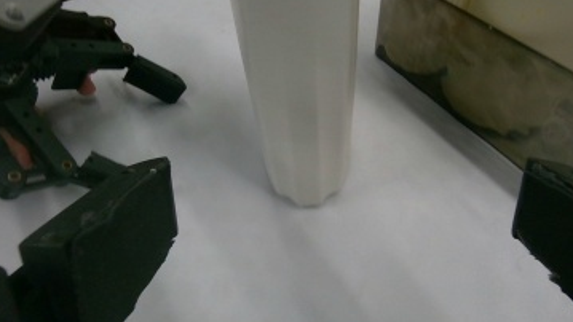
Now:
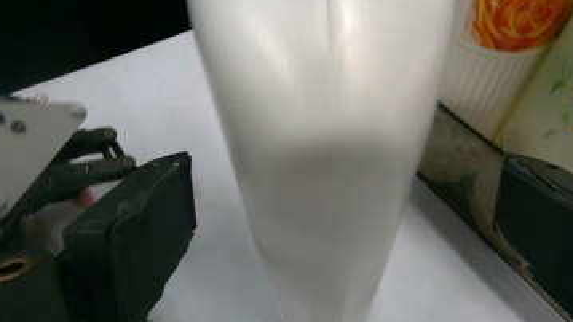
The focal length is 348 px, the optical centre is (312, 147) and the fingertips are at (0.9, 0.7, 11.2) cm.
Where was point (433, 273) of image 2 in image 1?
[408, 143]
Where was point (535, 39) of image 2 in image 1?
out of view
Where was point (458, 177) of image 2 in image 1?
[436, 68]
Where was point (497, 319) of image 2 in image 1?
[465, 175]
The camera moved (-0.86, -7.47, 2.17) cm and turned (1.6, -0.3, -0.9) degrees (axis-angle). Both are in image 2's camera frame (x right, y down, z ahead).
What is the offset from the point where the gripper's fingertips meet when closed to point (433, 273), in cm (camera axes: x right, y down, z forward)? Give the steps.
Same point in image 1: (408, 143)
Lens distortion: small
With the camera's turn undone = (408, 143) rotated by (-1.6, 0.3, 0.9) degrees = (410, 154)
Disparity in y = 154 - 273 = -119 px
Pixels from centre = 154 - 147 = 7 px
Depth = (focal length * move down - pixels from centre * move ahead) / disparity = (348 * (-7.47) - 7 * 2.17) / (-119) = (-2599.56 - 15.19) / (-119) = -2614.75 / (-119) = 22.0 cm
Right of the camera = (x - centre x) * depth / focal length = (433 - 312) * 22.0 / 348 = 7.6 cm
Down from the camera = (y - centre y) * depth / focal length = (273 - 147) * 22.0 / 348 = 8.0 cm
Offset = (right, down, depth) - fingertips = (7.6, 8.0, 22.0) - (0.9, 0.7, 11.2) = (6.7, 7.3, 10.8) cm
Between the fingers? no
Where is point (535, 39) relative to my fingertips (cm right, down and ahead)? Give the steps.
Same point in image 1: out of view, so can't triangulate
Estimated depth: about 15.7 cm
Right of the camera: about 10.2 cm
Down from the camera: about -5.0 cm
Offset = (right, down, depth) - fingertips = (10.2, -5.0, 15.7) - (0.9, 0.7, 11.2) = (9.3, -5.7, 4.5) cm
Between the fingers? no
